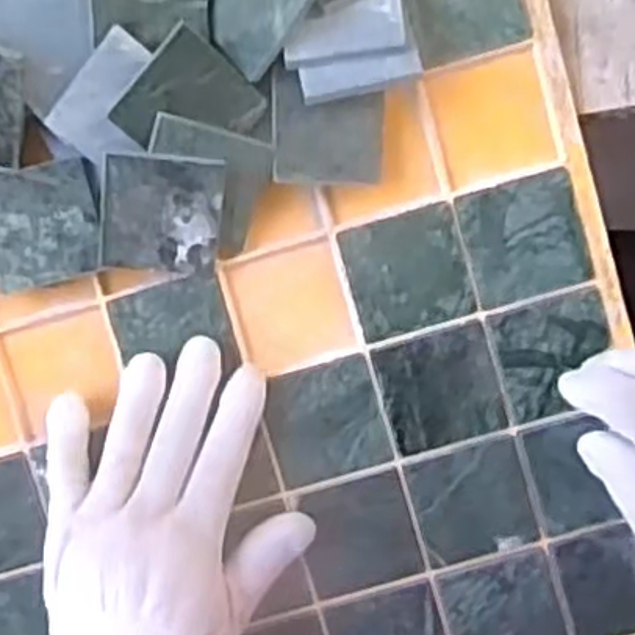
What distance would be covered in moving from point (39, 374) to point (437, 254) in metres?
0.186

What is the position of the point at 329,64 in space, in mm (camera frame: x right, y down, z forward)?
(5, -103, 414)

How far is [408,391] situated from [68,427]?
0.152m

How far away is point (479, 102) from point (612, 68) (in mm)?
58

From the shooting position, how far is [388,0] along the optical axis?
0.417 meters

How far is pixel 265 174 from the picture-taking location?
42.5 centimetres

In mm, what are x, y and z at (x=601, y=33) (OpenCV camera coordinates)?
(123, -122, 442)

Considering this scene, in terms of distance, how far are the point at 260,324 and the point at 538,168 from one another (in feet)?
0.455

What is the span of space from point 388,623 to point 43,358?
0.646 ft

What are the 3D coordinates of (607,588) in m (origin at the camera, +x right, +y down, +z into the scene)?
(0.129, 0.121, 0.431)

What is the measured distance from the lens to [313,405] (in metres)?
0.436

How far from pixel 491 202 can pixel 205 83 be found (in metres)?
0.131

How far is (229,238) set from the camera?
1.425 ft

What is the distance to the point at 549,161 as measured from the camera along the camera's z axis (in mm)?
435

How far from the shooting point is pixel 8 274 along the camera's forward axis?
0.434 meters

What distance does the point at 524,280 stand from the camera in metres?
0.431

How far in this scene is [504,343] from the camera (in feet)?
1.415

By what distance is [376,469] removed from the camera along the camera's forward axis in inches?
17.10
